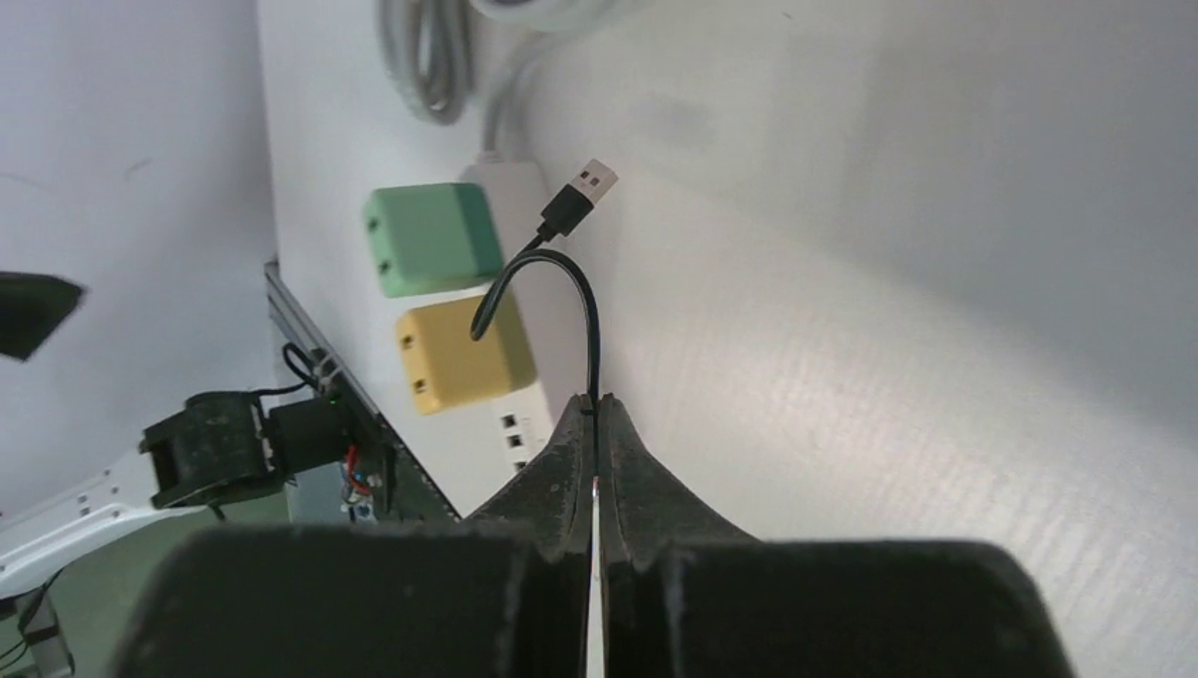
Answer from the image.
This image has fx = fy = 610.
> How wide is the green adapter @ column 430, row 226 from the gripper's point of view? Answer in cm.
4.9 cm.
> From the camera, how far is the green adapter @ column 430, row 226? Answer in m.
0.239 m.
